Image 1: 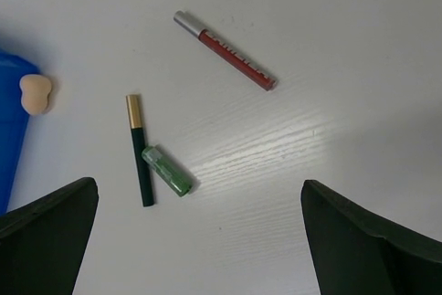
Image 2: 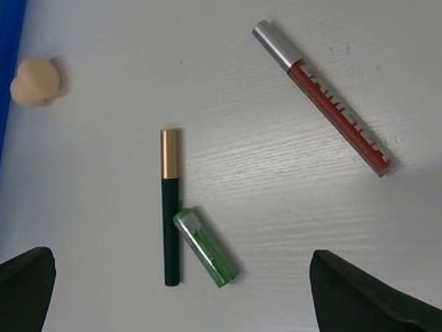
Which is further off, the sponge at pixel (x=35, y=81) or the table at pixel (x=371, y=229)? the sponge
